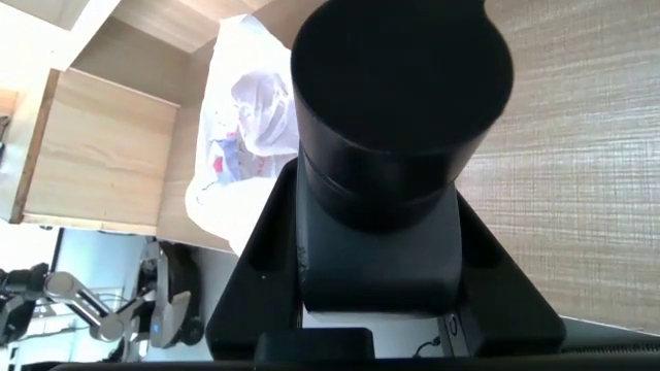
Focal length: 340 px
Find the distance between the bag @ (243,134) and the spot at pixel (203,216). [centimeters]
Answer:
15.1 cm.
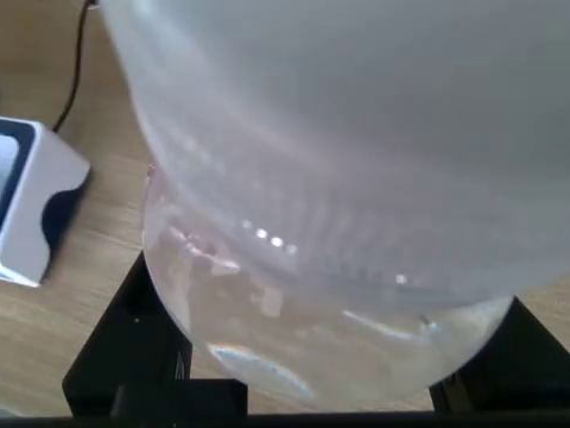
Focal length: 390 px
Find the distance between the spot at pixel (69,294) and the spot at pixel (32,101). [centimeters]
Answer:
20.8 cm.
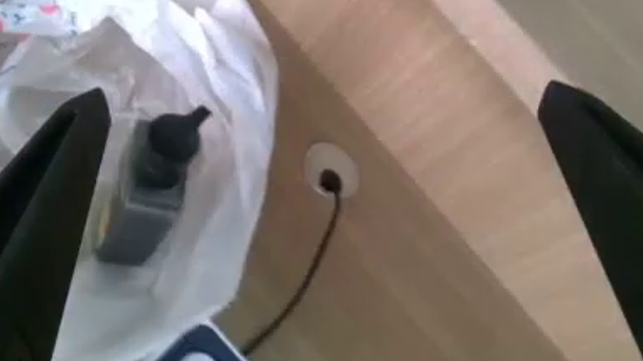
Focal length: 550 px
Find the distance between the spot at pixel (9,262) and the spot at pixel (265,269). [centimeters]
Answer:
39.9 cm.
